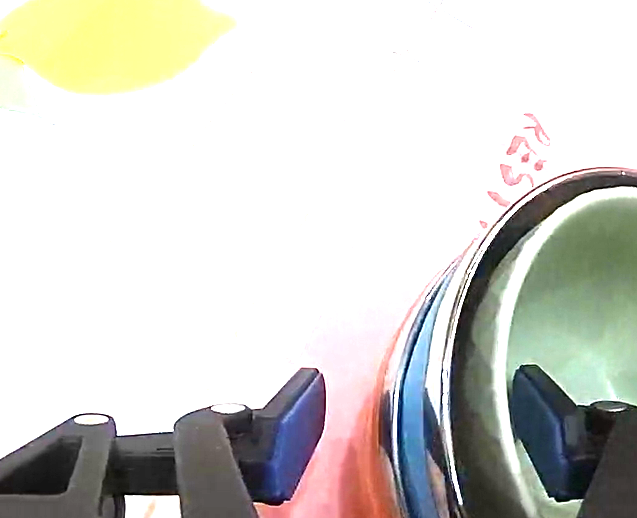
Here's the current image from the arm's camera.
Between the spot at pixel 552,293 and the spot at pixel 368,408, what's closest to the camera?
It looks like the spot at pixel 552,293 is nearer.
